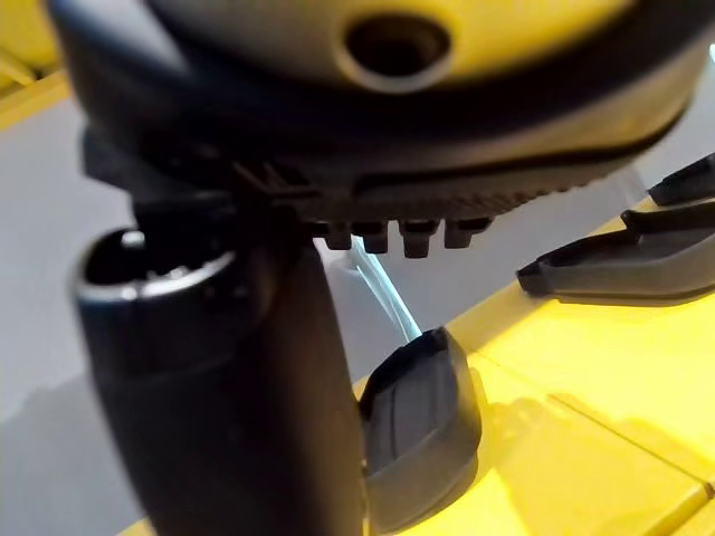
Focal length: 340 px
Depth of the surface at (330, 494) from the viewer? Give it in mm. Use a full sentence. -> The z-distance from the camera to the surface at (330, 494) is 72 mm.
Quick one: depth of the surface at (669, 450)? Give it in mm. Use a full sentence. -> The range from the camera to the surface at (669, 450) is 150 mm.
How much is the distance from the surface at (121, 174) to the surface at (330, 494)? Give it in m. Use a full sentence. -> The surface at (121, 174) and the surface at (330, 494) are 0.075 m apart.
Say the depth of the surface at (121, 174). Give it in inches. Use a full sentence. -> The depth of the surface at (121, 174) is 2.4 in.
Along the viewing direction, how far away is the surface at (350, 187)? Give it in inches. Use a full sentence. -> In camera coordinates, the surface at (350, 187) has a depth of 2.4 in.
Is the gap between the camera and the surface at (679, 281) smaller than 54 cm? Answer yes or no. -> yes
